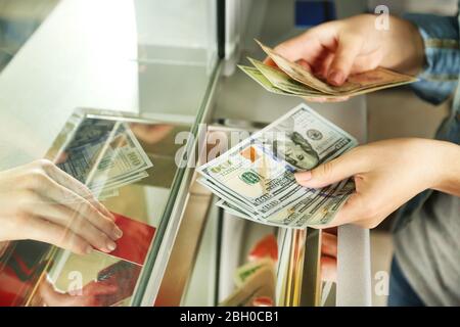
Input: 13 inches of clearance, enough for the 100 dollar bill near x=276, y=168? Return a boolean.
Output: true
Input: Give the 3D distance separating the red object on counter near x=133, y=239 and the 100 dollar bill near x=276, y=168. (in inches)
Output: 6.1 inches
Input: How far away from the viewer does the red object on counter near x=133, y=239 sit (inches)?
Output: 24.5 inches
